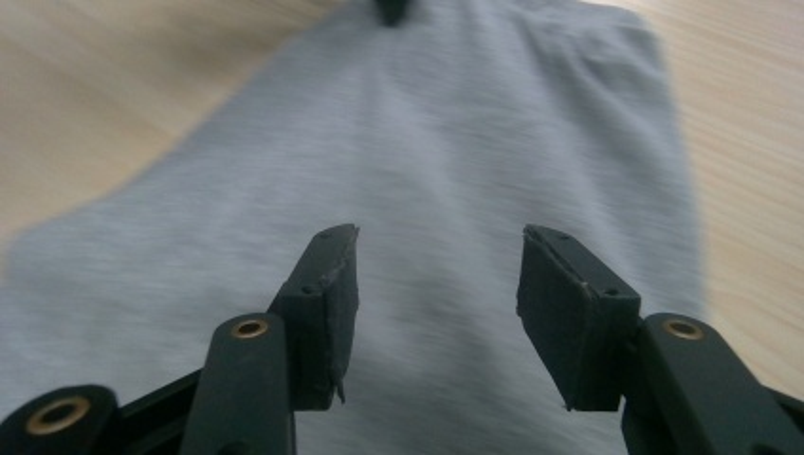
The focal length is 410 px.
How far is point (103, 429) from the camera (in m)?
0.050
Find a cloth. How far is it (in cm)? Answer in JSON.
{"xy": [427, 143], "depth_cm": 19.9}
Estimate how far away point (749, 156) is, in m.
0.221
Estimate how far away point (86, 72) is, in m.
0.217
